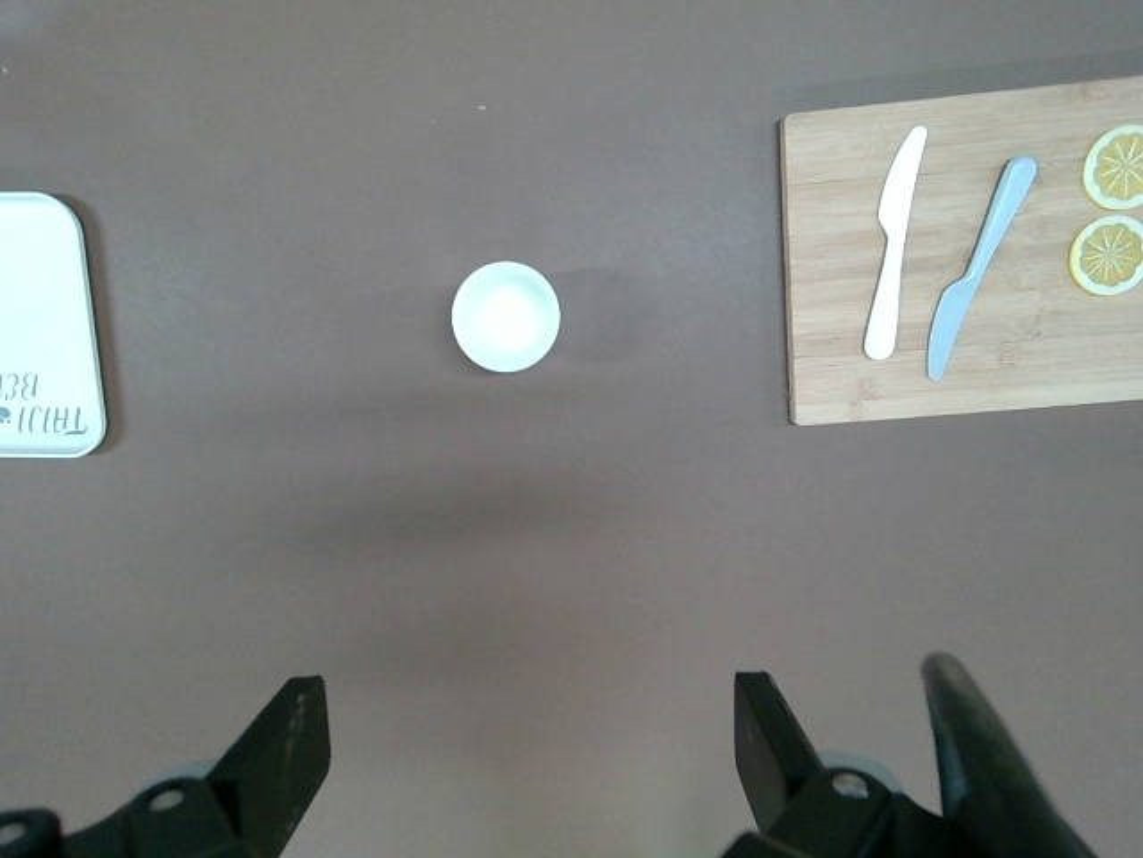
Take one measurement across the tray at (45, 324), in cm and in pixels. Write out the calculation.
True size ≈ 22.1 cm
Opposite edges: (54, 197), (54, 458)
Size in the image = 458 - 197 = 261 px
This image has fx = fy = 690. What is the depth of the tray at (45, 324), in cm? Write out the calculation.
Depth = focal length * true size / size in the image = 690 * 22.1 / 261 = 58.4 cm
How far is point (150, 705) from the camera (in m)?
0.644
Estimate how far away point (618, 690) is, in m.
0.618
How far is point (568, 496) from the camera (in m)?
0.588
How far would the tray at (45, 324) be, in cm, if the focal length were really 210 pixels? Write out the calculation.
Depth = focal length * true size / size in the image = 210 * 22.1 / 261 = 17.8 cm
